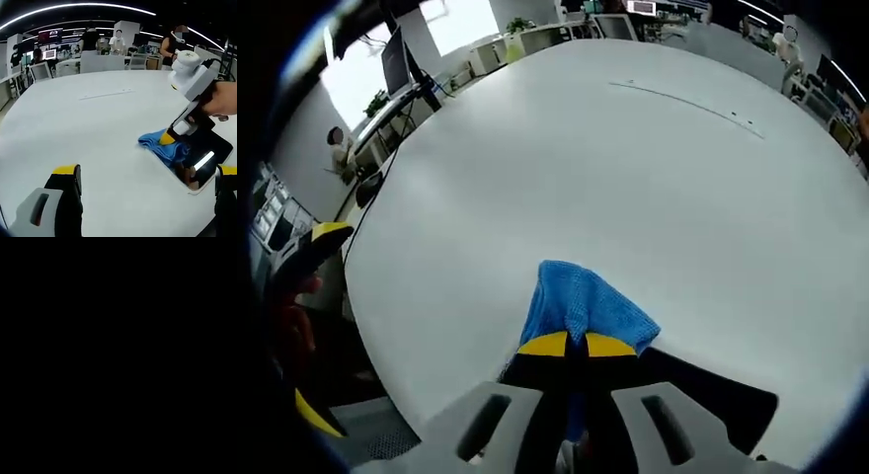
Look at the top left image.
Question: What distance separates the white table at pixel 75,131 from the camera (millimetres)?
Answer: 355 mm

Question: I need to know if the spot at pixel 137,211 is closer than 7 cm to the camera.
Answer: no

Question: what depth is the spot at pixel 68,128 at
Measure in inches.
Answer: 14.6 in

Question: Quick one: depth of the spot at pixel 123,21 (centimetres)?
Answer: 424.5 cm

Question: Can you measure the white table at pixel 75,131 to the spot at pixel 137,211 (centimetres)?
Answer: 28.2 cm

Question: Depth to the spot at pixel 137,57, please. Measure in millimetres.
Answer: 2885 mm

